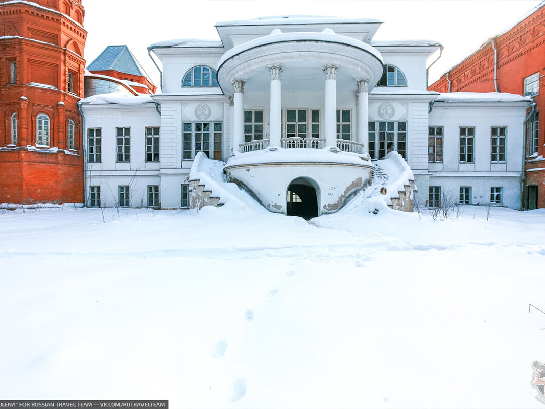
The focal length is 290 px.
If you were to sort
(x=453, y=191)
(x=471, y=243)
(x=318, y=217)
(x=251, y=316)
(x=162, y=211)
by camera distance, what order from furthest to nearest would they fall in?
(x=453, y=191) → (x=162, y=211) → (x=318, y=217) → (x=471, y=243) → (x=251, y=316)

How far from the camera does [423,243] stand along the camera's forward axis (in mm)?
5597

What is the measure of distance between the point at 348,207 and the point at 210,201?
4674 millimetres

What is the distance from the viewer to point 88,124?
16822 millimetres

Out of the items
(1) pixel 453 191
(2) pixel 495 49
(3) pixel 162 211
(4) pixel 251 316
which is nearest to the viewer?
(4) pixel 251 316

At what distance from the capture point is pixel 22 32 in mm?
15268

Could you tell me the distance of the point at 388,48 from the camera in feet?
50.0

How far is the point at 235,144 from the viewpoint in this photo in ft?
39.8

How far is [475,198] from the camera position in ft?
52.3

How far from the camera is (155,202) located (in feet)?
53.8

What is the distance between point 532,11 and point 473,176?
942 centimetres

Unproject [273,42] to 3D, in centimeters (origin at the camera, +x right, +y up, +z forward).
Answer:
(2, 580, 1044)

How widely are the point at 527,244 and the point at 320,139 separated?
6.92 m

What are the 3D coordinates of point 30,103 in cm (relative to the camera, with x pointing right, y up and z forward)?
(-1303, 542, 1540)

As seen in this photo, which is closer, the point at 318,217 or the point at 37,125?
the point at 318,217

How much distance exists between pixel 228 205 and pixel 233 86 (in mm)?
6302

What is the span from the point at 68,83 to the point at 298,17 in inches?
534

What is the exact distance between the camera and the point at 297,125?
1441 centimetres

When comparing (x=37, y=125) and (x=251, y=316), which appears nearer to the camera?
(x=251, y=316)

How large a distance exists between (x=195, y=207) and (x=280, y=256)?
21.6 feet

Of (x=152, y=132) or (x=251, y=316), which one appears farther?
(x=152, y=132)

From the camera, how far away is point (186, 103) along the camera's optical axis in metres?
15.5

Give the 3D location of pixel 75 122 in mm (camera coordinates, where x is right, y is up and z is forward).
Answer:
(-11473, 4760, 16699)
